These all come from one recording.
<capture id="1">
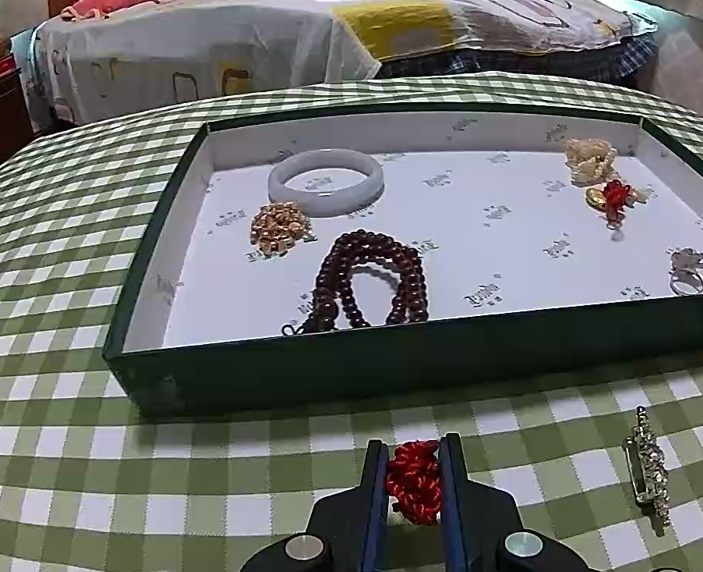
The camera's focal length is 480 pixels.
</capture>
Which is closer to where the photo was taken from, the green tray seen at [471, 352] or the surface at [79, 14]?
The nearer one is the green tray seen at [471, 352].
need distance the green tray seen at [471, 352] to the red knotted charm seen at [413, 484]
Close to 5.6 cm.
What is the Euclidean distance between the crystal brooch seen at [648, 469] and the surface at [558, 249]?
It comes to 13.4 cm.
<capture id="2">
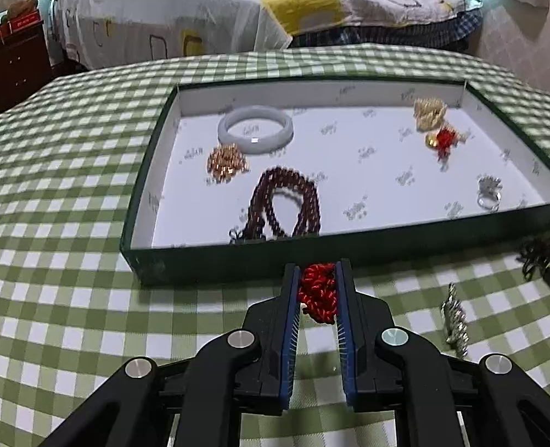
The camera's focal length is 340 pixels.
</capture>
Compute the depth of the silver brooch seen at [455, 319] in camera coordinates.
The silver brooch seen at [455, 319] sits about 16.5 cm away.
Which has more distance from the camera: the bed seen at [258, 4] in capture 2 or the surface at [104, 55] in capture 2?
Probably the surface at [104, 55] in capture 2.
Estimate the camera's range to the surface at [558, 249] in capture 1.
About 23.4 cm.
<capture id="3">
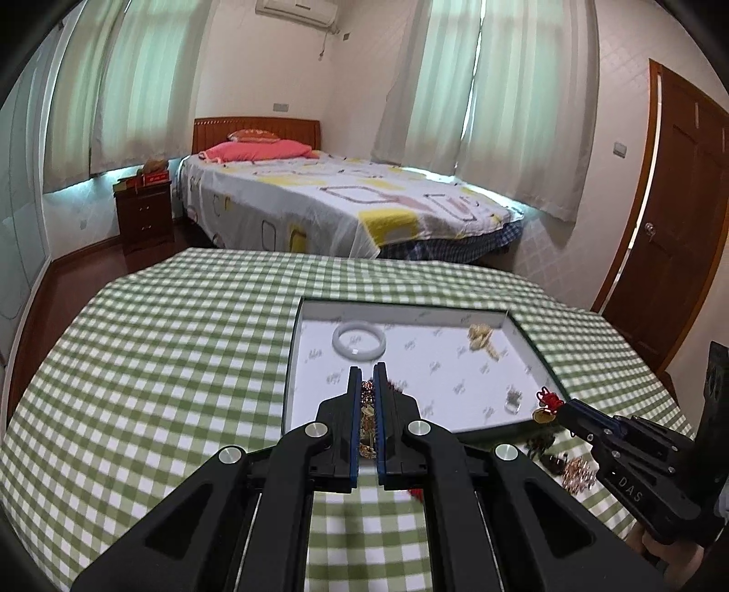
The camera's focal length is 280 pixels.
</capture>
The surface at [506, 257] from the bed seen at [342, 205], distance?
Straight line: 149.3 cm.
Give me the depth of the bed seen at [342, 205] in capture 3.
70.8 cm or so.
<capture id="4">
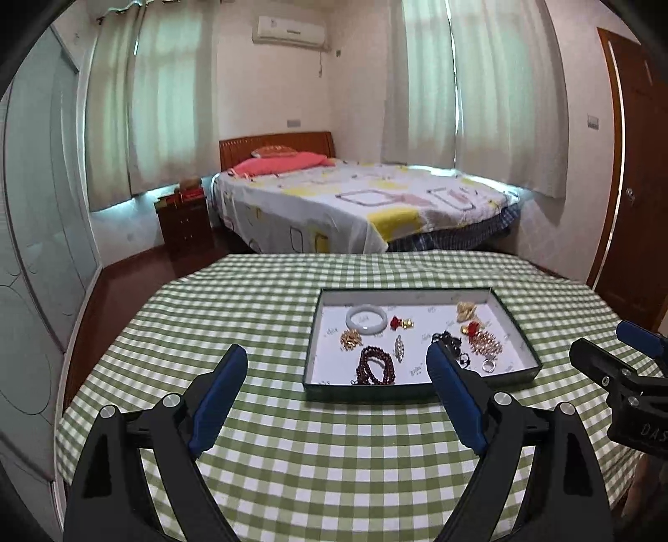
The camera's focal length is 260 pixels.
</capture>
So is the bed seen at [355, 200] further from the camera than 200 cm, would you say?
No.
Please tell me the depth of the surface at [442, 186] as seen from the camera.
It's 131.0 cm away.
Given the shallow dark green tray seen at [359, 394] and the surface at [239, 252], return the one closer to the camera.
The shallow dark green tray seen at [359, 394] is closer.
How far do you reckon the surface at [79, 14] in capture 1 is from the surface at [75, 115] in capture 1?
The distance is about 60.2 cm.
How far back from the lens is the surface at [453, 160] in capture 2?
Around 27.5 cm.
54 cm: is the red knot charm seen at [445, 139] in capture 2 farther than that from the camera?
No.
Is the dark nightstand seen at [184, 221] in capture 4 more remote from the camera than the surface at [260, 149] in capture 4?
No.
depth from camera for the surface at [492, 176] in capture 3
Somewhere near 157.7 cm.
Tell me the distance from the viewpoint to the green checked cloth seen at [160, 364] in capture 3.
About 26.9 cm.
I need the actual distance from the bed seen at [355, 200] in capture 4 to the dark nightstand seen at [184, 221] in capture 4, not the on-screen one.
roughly 168.7 cm
